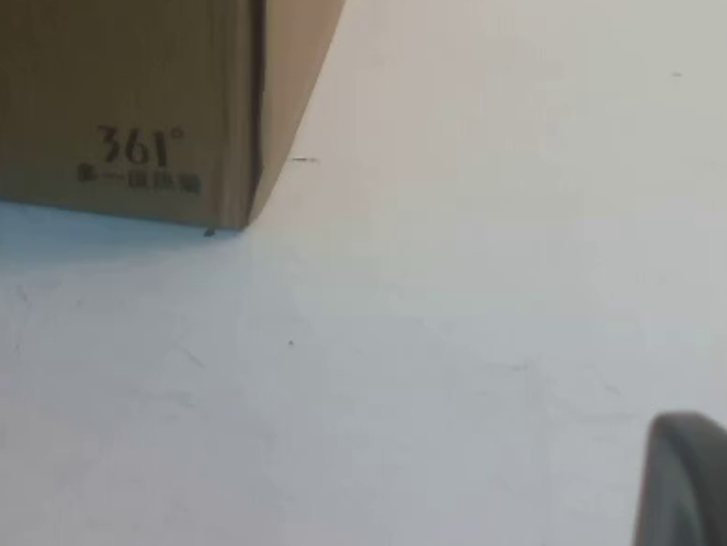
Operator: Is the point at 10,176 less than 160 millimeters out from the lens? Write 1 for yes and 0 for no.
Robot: 0
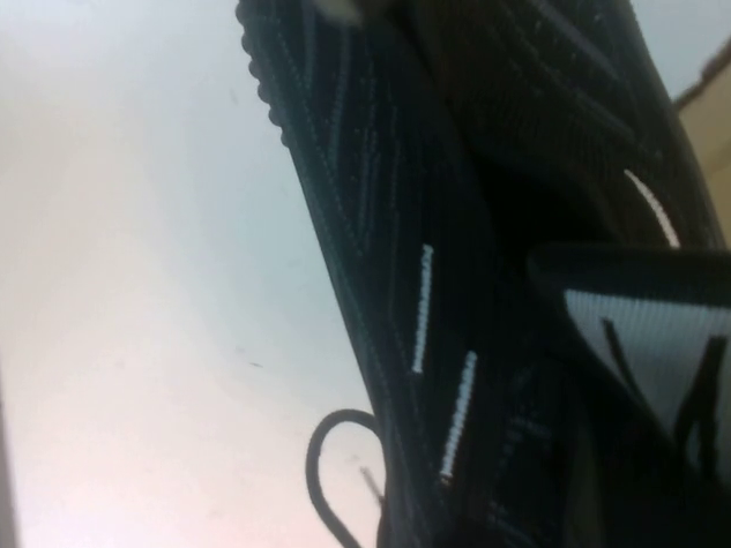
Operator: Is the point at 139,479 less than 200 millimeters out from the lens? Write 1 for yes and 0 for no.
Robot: 0
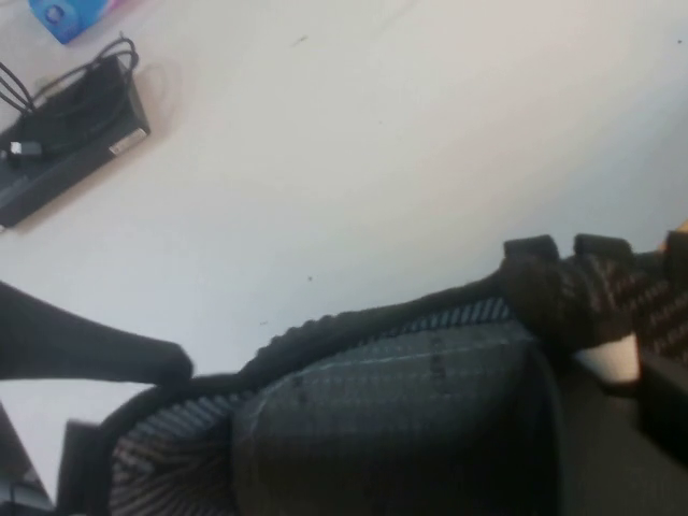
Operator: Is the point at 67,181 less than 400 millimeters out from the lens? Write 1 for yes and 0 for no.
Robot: 0
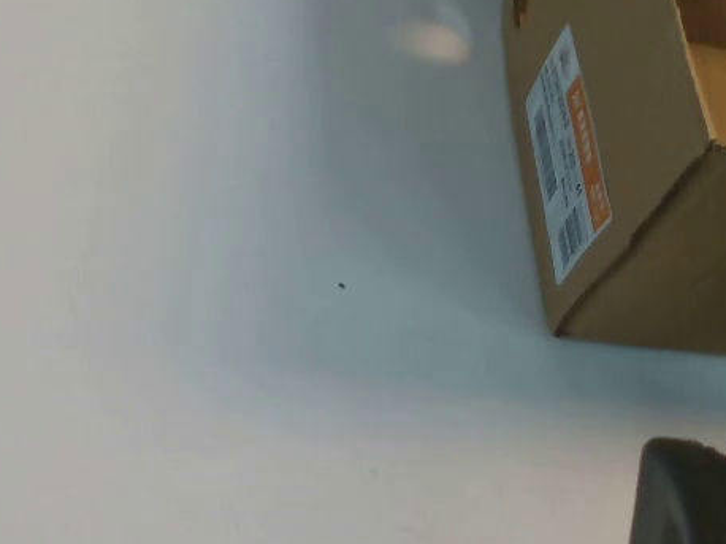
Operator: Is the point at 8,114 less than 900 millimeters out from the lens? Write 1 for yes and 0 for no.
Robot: 1
